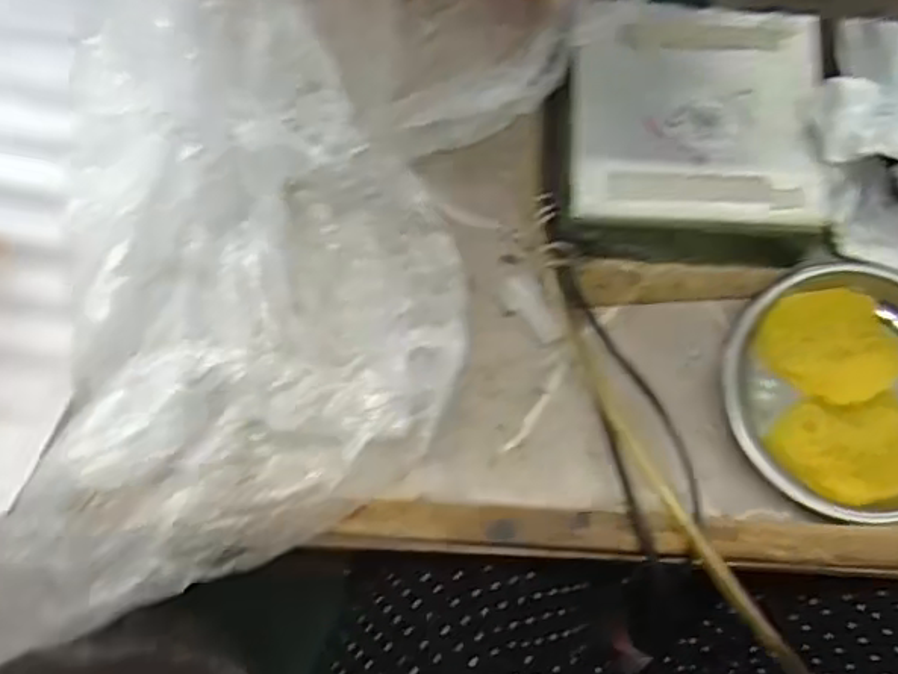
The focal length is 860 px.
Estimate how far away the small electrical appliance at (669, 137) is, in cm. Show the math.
Opposite edges: (543, 176), (826, 176)
Actual size ≈ 14.6 cm
Apparent size = 826 - 543 = 283 px
Depth = focal length * actual size / apparent size = 860 * 14.6 / 283 = 44.4 cm
